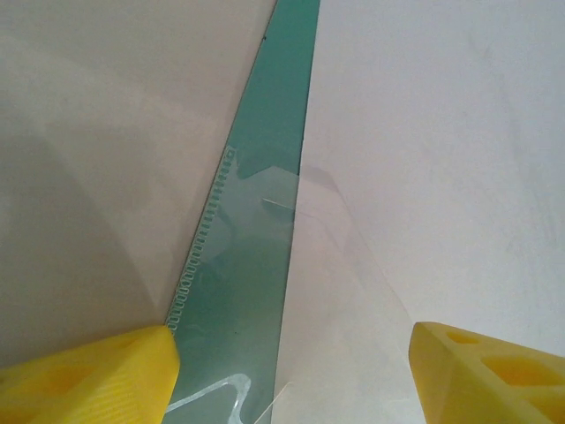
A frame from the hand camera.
<question>Depth check: which is nearer the camera, the surface at <387, 49> or the surface at <527, 391>?
1: the surface at <527, 391> 2: the surface at <387, 49></question>
<answer>1</answer>
<question>Depth check: which is nearer the camera, the surface at <84, 354> or the surface at <448, 188>?
1: the surface at <448, 188> 2: the surface at <84, 354></question>
<answer>2</answer>
<question>Depth check: which is nearer the camera, the surface at <92, 319> or the surface at <503, 175>?
1: the surface at <503, 175> 2: the surface at <92, 319></question>
<answer>2</answer>
<question>Estimate the distance between the camera and the surface at <505, 60>.
1: 0.328 metres 2: 0.222 metres 3: 0.150 metres</question>
<answer>3</answer>
<question>Between the surface at <505, 60> and the surface at <448, 188>, how far is it?
1: 0.093 metres 2: 0.065 metres 3: 0.045 metres 4: 0.134 metres</question>
<answer>2</answer>
